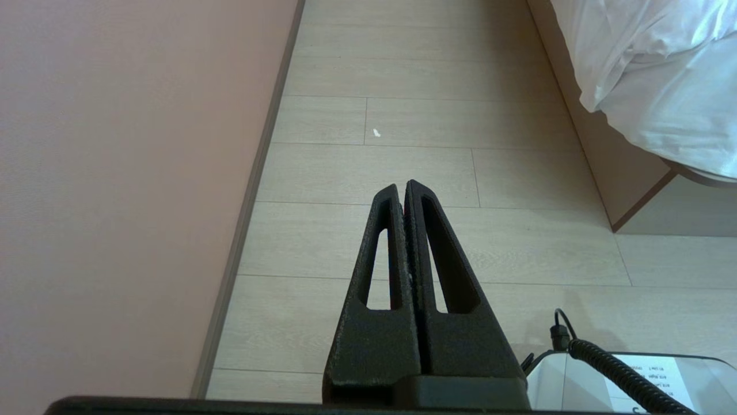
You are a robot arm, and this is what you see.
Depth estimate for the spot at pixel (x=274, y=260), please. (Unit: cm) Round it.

The spot at pixel (x=274, y=260) sits about 84 centimeters away.

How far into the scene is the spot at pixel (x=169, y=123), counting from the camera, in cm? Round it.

57 centimeters or so.

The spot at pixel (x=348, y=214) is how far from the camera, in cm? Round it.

About 91 centimeters.

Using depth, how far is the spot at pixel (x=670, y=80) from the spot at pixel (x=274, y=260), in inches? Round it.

Close to 30 inches.

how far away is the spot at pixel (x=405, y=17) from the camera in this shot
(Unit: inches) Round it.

Depth: 54 inches.

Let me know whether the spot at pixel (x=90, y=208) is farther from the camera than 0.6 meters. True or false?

False.

